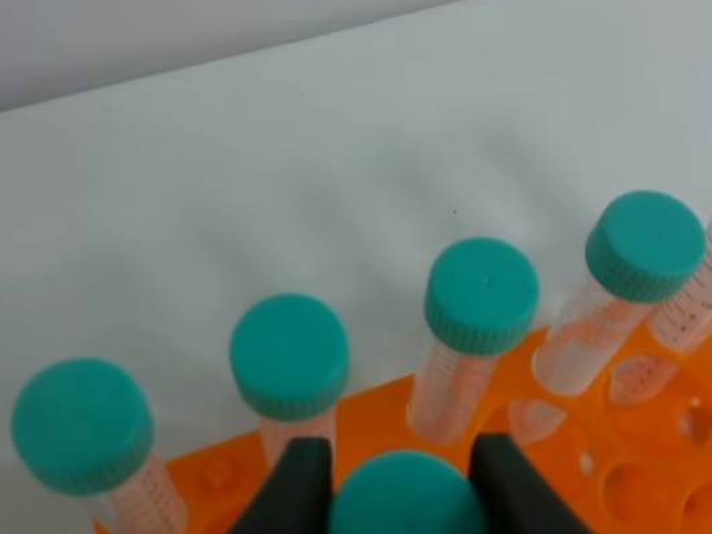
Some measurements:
Between the teal cap near (80, 418) and the test tube near (289, 353), how far is it (cm)? 3.4
I'd like the distance from the camera to the test tube near (289, 353). (Unit: cm) 13.5
Quick check: width of the teal cap near (80, 418) (cm)? 2.2
i need the depth for the teal cap near (80, 418)
(Unit: cm) 12.5
